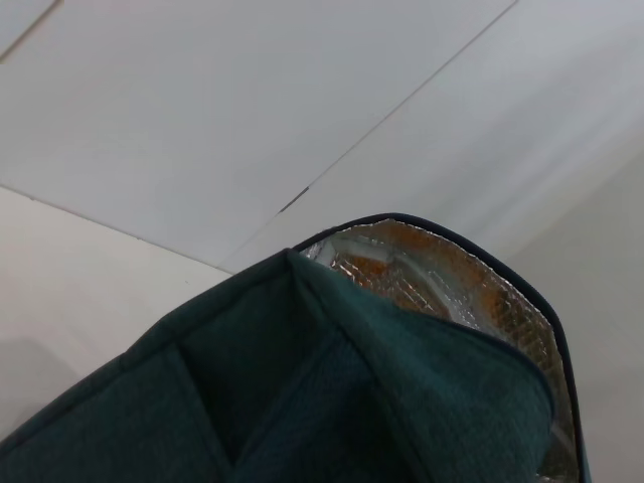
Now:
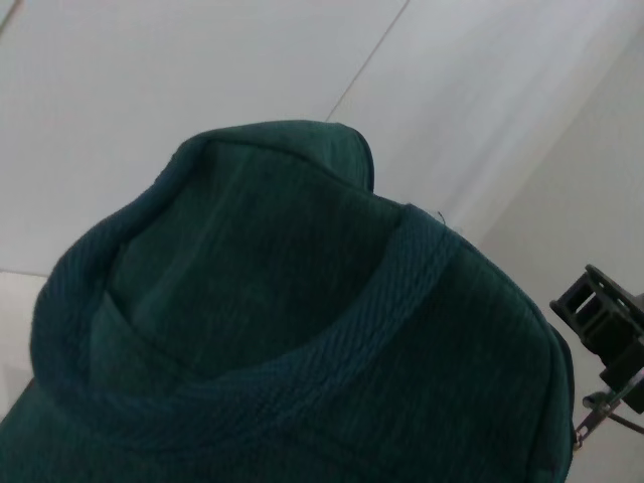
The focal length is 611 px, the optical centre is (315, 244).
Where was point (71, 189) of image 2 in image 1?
[113, 136]
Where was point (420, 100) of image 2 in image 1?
[470, 125]
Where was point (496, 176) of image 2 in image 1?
[521, 215]
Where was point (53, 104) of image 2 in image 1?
[117, 49]
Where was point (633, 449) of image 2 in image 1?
out of view
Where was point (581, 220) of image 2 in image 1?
[592, 277]
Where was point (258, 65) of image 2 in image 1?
[324, 57]
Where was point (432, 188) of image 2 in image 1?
[457, 213]
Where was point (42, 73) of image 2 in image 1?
[114, 17]
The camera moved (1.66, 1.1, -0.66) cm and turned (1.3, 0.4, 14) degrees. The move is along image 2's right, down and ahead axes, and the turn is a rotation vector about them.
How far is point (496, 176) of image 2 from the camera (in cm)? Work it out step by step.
Match in image 1: (521, 215)
Lens distortion: small
Corrected for the turn = (521, 215) rotated by (-1.3, -0.4, -14) degrees = (505, 181)
Disparity in x = 505 − 496 = 9 px, too small to triangulate
Depth by eye ≈ 132.8 cm
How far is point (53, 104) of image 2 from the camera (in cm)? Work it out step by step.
Match in image 1: (117, 49)
Lens distortion: small
Corrected for the turn = (117, 49) rotated by (-1.3, -0.4, -14) degrees = (74, 117)
Disparity in x = 74 − 53 = 21 px
Pixels from centre = 74 − 315 = -241 px
Depth = (focal length × move right − pixels from centre × move ahead) / disparity = (611 × 1.66 − (-241) × (-0.66)) / 21 = (1014.26 − 159.06) / 21 = 855.2 / 21 = 40.7 cm
